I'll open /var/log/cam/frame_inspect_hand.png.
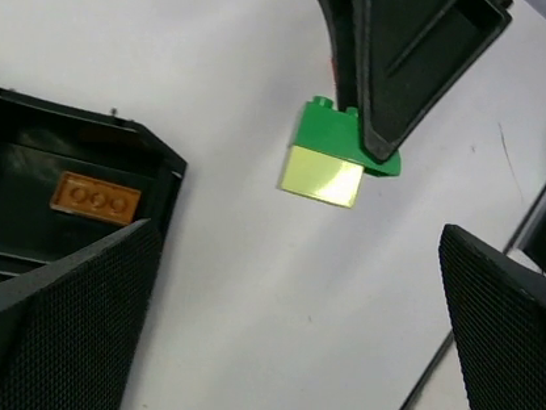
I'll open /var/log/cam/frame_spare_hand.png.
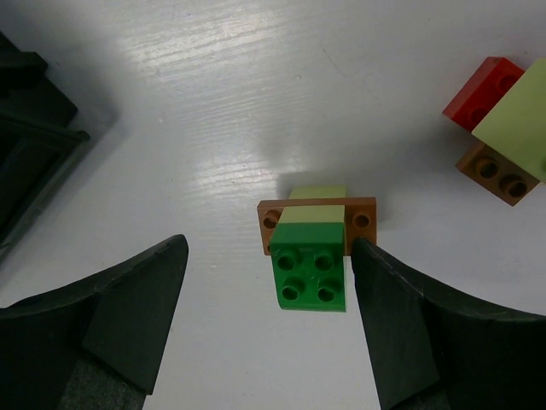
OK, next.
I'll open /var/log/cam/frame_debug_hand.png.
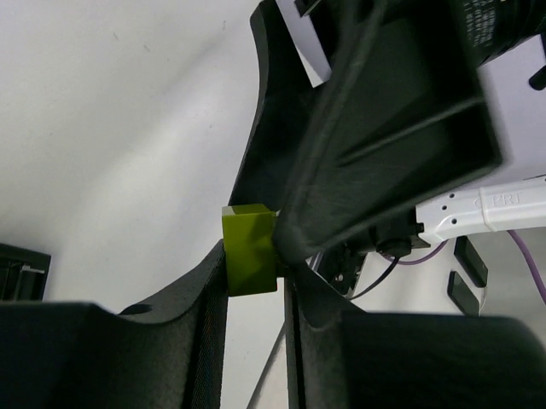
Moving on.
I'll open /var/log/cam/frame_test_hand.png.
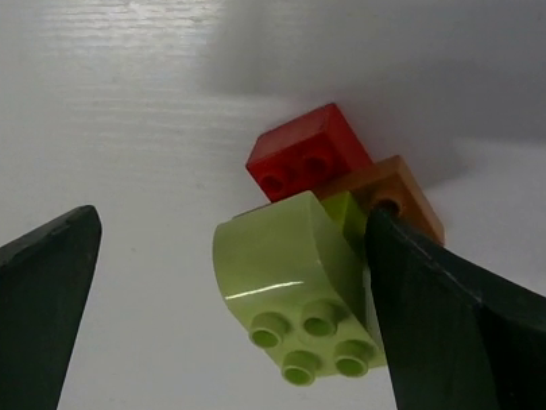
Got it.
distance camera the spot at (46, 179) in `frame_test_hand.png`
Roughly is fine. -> 220 millimetres
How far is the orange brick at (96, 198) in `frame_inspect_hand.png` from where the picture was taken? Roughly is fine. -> 442 millimetres
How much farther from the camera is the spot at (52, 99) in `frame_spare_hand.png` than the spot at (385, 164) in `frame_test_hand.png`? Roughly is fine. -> 33 millimetres
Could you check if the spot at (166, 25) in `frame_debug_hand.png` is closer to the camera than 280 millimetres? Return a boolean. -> False
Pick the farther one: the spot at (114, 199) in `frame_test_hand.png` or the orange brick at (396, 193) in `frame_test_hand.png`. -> The spot at (114, 199) in `frame_test_hand.png`
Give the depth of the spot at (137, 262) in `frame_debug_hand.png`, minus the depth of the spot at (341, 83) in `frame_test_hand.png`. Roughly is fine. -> 185 millimetres
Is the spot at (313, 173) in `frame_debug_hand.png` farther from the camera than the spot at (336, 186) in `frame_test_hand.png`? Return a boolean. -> False
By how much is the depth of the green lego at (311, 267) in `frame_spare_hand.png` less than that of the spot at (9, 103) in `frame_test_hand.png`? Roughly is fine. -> 52 millimetres
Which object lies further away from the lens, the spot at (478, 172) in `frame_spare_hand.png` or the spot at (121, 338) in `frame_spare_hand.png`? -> The spot at (478, 172) in `frame_spare_hand.png`
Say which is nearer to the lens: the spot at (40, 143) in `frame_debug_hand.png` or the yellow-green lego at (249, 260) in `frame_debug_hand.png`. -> The yellow-green lego at (249, 260) in `frame_debug_hand.png`
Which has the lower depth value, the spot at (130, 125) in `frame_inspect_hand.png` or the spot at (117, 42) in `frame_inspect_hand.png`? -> The spot at (130, 125) in `frame_inspect_hand.png`
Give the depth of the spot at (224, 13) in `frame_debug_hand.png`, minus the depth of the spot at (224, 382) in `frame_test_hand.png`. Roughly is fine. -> 229 millimetres
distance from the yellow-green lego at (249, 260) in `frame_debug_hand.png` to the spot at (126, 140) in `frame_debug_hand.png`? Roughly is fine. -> 306 millimetres
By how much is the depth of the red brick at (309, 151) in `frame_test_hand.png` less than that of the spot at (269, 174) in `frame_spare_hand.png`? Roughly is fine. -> 40 millimetres
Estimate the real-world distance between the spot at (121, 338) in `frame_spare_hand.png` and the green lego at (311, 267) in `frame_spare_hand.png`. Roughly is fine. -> 80 millimetres
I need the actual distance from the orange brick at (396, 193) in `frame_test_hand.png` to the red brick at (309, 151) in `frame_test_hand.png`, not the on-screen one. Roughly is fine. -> 29 millimetres
